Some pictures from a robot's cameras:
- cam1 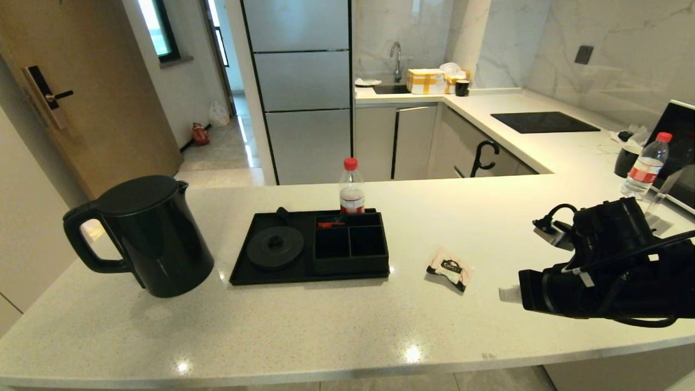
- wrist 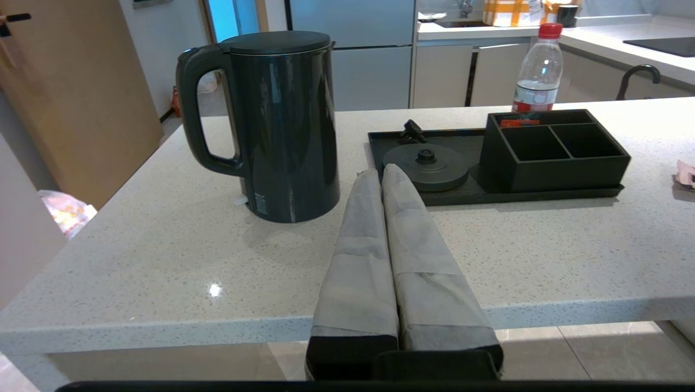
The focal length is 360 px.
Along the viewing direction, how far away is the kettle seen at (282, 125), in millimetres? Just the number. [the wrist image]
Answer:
426
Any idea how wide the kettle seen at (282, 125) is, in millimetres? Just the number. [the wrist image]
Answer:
181
